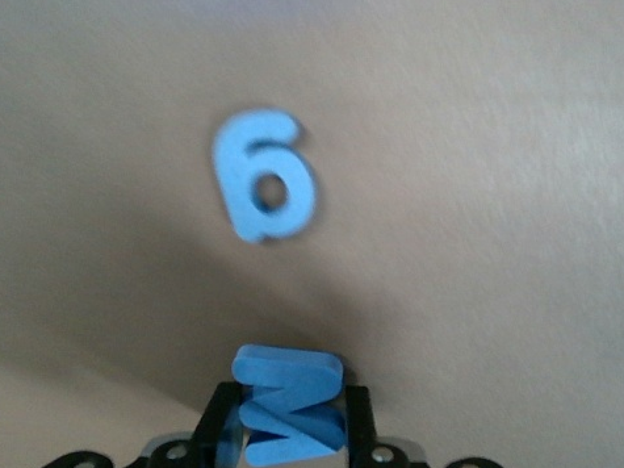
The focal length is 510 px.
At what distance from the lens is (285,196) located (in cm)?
14.0

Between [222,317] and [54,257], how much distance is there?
2.07 inches

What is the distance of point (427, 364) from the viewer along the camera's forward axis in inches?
6.12

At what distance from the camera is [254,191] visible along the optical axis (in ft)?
0.452

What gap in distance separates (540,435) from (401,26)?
0.132m

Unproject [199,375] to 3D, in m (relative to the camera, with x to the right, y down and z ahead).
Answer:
(-0.036, 0.045, 0.161)

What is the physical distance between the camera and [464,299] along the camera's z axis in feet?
0.487

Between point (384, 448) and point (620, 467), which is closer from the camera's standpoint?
point (384, 448)

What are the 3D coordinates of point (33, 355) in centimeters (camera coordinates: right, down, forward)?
(-8.8, 3.9, 16.2)

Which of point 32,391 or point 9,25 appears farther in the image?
point 32,391

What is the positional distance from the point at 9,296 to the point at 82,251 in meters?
0.029

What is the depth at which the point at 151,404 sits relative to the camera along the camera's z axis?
0.542ft

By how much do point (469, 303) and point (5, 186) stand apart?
13.8cm

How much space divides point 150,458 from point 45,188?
80 millimetres

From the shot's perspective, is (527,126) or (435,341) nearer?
(527,126)

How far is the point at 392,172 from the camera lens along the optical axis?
0.139m

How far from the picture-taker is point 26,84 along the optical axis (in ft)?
0.450

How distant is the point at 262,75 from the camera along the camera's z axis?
13.3 centimetres

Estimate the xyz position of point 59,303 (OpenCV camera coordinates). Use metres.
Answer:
(-0.077, 0.021, 0.156)

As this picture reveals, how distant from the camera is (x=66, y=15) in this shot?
131mm

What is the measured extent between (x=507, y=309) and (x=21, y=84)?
0.491 ft
